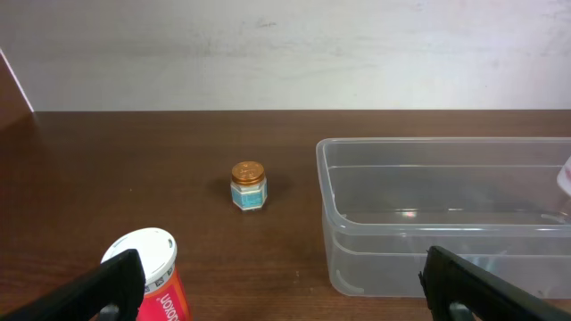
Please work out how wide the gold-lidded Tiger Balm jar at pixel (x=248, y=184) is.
0.041 metres

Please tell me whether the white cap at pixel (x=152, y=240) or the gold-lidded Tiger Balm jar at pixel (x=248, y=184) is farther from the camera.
The gold-lidded Tiger Balm jar

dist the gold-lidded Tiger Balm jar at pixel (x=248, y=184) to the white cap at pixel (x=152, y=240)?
0.180 metres

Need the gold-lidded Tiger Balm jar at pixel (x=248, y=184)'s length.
0.059 metres

